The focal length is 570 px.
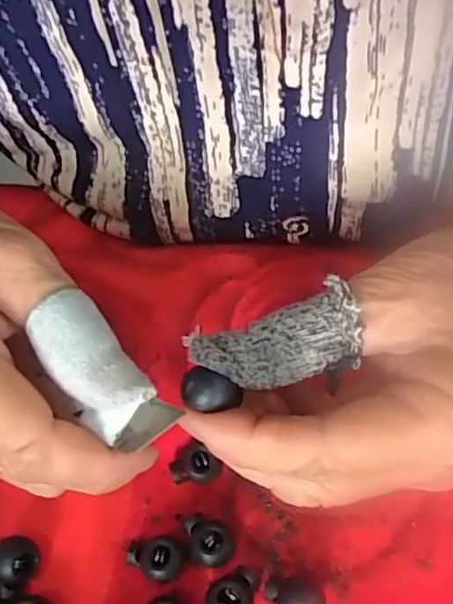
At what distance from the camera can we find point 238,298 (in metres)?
0.244

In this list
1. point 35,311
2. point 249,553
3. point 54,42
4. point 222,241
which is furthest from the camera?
point 222,241

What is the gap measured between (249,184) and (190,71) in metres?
0.046

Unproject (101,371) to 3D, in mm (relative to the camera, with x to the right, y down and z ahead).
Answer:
(-34, 20, 153)

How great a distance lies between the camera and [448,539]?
0.192 meters

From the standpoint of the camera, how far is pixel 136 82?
216 mm

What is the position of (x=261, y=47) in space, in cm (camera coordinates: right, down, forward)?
(1.1, -7.9, 19.7)

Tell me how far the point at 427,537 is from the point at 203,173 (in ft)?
0.522

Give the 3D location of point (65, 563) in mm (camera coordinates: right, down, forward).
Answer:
(-56, 90, 184)

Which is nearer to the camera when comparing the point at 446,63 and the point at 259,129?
the point at 446,63

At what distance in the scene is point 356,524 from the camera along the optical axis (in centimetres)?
19.7

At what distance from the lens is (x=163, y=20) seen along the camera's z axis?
0.196 meters

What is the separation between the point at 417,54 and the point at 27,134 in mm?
157

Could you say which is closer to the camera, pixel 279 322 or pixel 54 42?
pixel 279 322

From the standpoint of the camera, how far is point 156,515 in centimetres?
20.0

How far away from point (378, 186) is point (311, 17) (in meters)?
0.069

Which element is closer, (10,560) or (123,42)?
(10,560)

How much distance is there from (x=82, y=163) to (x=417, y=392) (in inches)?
6.97

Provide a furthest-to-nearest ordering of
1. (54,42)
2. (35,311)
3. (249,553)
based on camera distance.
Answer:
1. (54,42)
2. (249,553)
3. (35,311)

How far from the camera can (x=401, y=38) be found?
0.637ft

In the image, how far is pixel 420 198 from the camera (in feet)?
0.760

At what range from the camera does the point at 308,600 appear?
170 mm
